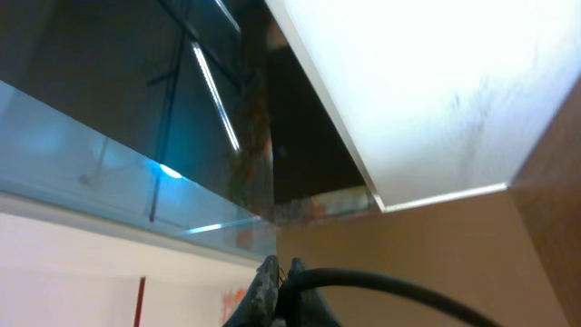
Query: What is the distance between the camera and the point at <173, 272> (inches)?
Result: Roughly 76.1 inches
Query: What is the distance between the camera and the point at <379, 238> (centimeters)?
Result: Roughly 92.5 centimeters
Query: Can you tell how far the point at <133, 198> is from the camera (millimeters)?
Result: Roughly 1116 millimeters
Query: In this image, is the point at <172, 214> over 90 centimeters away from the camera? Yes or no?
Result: Yes
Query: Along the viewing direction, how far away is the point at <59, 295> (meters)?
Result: Roughly 1.646 meters
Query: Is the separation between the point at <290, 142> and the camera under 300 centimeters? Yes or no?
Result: Yes
